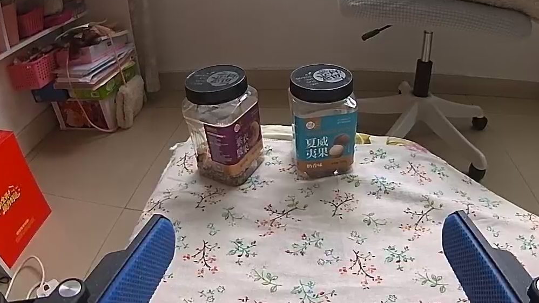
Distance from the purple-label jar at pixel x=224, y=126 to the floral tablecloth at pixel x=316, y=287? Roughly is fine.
25 centimetres
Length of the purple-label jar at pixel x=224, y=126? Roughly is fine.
19 centimetres
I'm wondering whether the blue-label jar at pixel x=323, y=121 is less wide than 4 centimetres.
nope
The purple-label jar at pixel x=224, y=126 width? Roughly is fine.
11 centimetres
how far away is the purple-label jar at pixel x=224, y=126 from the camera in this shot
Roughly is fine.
45 centimetres
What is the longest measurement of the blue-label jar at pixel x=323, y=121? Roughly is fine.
18 centimetres
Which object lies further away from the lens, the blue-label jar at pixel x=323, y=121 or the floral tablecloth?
the blue-label jar
